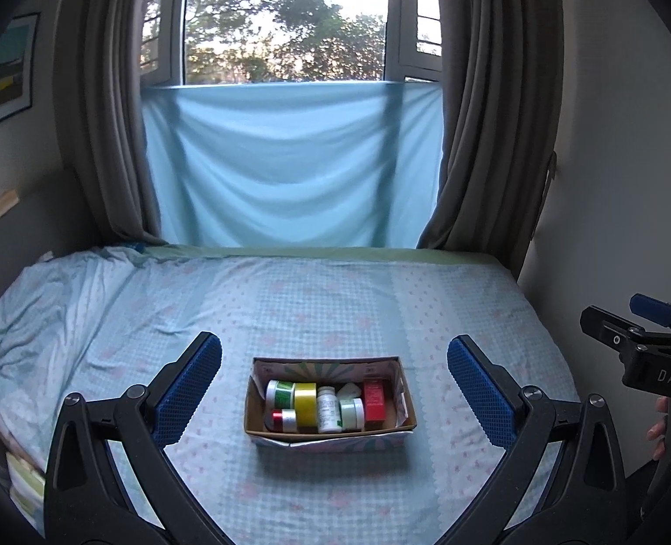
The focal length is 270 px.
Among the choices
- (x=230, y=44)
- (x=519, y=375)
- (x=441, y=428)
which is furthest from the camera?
(x=230, y=44)

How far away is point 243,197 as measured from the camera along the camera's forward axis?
3.554 feet

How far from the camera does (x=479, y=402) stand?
0.083 m

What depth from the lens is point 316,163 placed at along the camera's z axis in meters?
1.006

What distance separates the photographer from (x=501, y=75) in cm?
56.9

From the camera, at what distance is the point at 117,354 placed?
1.857 ft

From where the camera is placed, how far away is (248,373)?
591 mm

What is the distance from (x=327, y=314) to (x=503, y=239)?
0.832 meters

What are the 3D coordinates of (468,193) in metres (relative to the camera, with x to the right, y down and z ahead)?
(0.476, -0.278, 0.844)

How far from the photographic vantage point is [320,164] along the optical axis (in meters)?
1.009

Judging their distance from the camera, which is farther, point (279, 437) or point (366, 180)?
point (366, 180)

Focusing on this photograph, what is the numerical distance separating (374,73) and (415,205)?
23.60 inches

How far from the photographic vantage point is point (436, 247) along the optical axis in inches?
40.75

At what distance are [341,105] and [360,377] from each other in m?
0.907

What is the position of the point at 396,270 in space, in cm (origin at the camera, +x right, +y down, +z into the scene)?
(20.5, -0.6, 89.8)

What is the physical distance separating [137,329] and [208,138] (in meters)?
0.777

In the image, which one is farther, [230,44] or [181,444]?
[230,44]

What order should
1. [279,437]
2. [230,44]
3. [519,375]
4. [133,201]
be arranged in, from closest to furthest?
1. [279,437]
2. [519,375]
3. [230,44]
4. [133,201]

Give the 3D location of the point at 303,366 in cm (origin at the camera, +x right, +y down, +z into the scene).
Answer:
(-6.6, 19.8, 53.8)

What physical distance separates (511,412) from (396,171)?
3.567ft

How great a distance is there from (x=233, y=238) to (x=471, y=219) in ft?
3.433

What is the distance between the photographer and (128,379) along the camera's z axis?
515 millimetres

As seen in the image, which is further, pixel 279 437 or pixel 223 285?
pixel 223 285
